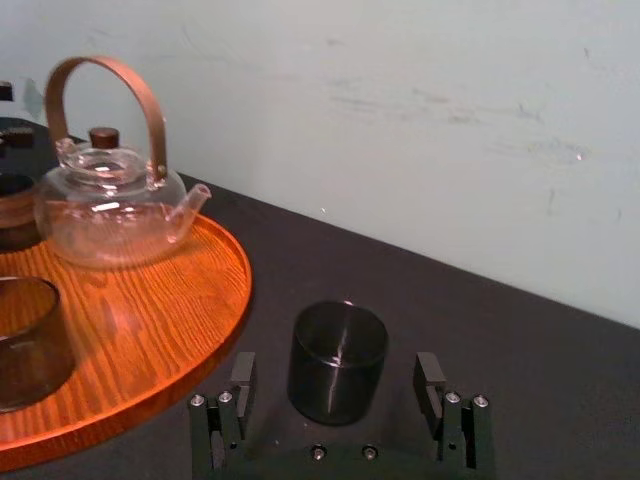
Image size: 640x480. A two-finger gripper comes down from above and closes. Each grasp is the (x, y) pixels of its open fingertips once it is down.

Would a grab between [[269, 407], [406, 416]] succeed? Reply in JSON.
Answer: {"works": false, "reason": "slips"}

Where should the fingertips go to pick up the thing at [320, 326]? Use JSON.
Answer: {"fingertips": [[276, 348], [395, 374]]}

